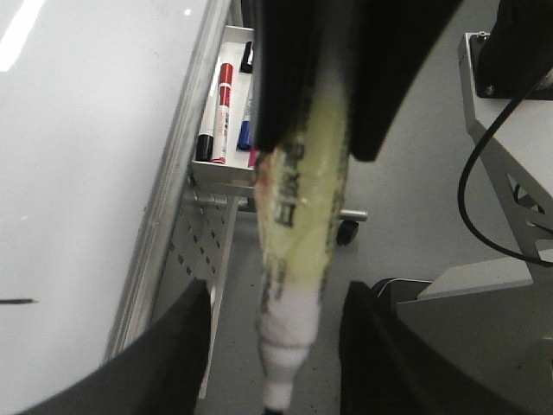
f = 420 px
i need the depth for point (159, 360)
About 7.4 cm from the camera.
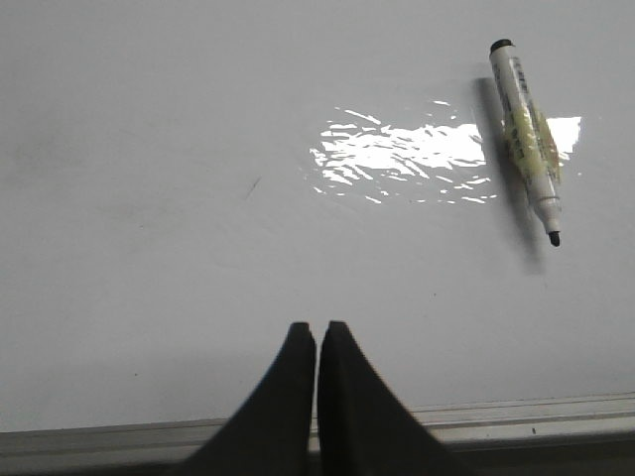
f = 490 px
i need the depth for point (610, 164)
About 29.5 cm from the camera.
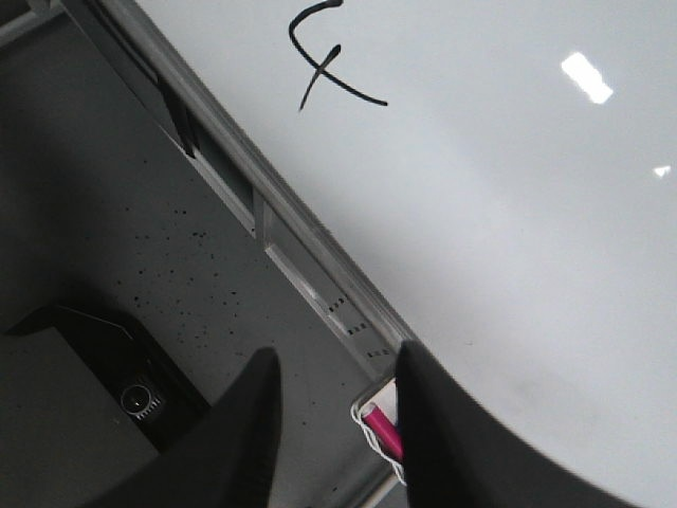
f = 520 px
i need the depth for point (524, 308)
About 27.6 cm from the camera.
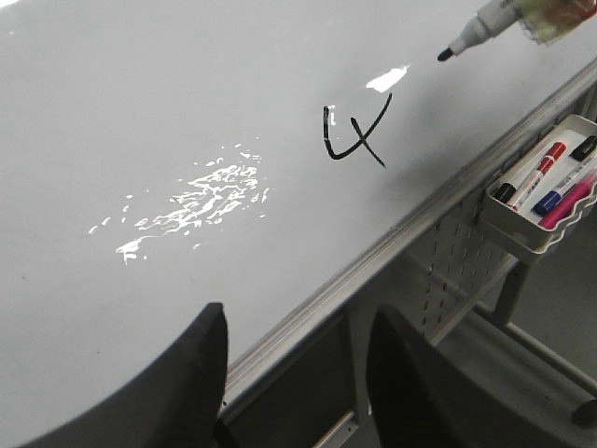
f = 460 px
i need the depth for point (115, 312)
About 25.3 cm from the camera.
